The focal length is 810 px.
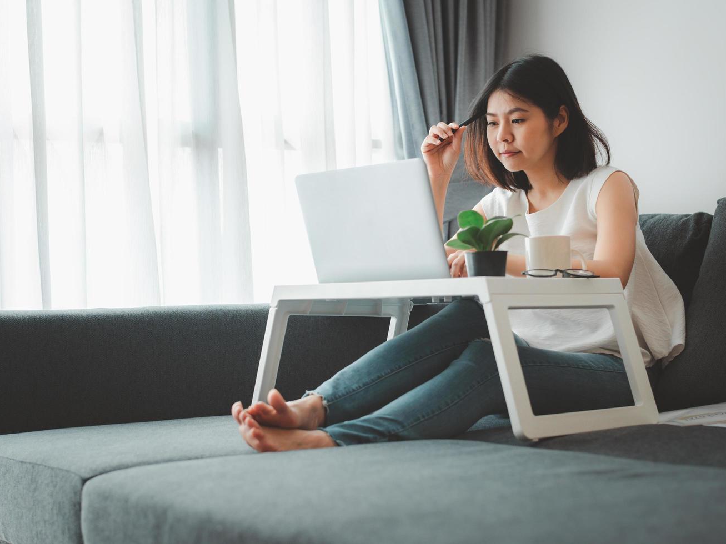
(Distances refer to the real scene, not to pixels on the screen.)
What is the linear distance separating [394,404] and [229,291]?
1.33 meters

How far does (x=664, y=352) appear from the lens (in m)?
1.60

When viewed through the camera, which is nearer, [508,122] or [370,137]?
[508,122]

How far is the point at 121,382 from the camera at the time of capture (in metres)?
1.68

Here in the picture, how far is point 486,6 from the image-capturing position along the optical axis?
9.65 ft

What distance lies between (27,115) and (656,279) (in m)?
1.68

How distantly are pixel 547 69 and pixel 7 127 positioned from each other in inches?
55.4

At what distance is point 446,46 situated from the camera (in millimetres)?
2955

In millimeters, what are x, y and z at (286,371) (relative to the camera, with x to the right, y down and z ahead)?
(-171, 222, 1829)

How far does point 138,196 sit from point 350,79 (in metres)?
0.88

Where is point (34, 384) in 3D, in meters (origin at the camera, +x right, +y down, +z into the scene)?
(-0.64, 0.22, 1.59)

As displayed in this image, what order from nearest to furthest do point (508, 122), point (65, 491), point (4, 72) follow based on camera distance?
point (65, 491)
point (508, 122)
point (4, 72)

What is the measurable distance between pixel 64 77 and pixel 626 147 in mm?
1668

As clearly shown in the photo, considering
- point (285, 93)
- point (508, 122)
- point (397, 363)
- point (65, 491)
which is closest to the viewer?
point (65, 491)

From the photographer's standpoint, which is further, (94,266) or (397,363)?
(94,266)

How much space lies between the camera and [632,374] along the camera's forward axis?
133 centimetres

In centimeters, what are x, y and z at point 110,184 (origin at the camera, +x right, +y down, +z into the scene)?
(-72, -25, 233)

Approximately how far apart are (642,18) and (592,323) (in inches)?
50.6

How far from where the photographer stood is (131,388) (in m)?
1.69

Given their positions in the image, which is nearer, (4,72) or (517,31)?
(4,72)

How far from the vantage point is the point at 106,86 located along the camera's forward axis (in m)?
2.34

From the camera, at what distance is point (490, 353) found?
1.35m

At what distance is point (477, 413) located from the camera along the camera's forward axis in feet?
4.31
